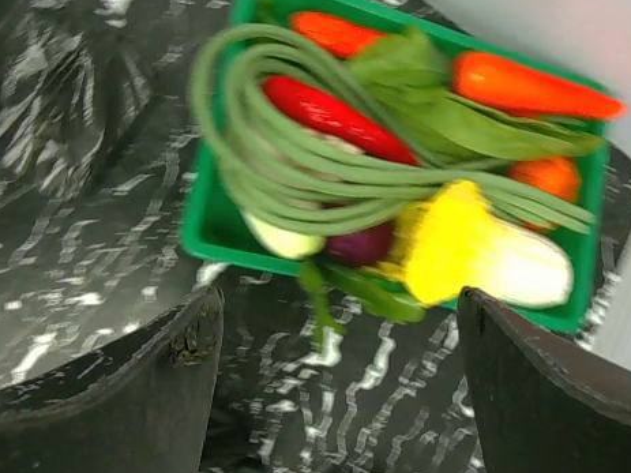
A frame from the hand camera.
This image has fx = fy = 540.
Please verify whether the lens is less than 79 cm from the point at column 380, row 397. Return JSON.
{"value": true}

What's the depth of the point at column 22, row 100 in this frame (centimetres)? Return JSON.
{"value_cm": 44.9}

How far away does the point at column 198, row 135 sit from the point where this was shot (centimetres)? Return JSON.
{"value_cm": 48.1}

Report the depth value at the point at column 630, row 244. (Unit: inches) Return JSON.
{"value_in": 23.0}

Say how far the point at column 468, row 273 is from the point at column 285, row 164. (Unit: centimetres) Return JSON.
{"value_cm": 17.1}

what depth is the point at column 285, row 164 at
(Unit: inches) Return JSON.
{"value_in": 16.0}

